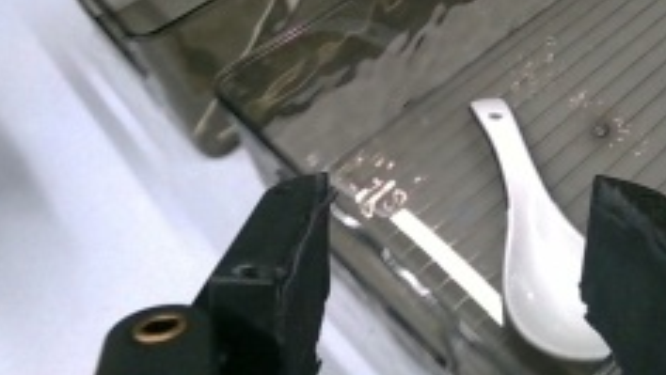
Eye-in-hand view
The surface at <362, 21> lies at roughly 24.0 centimeters from the camera.
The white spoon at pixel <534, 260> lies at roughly 21.6 centimeters from the camera.
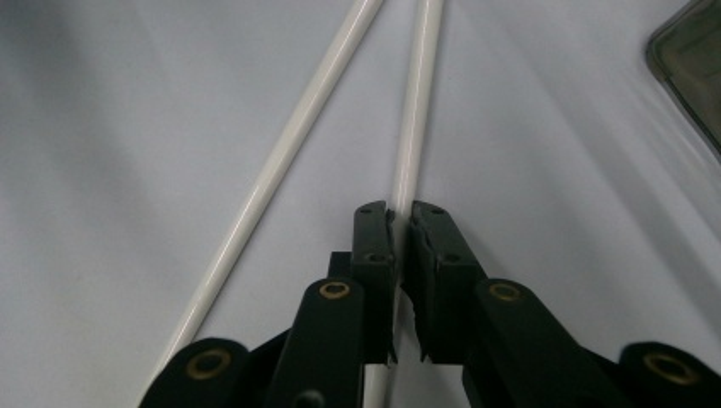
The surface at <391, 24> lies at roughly 12.2 centimeters from the camera.
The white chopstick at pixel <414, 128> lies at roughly 11.6 centimeters from the camera.
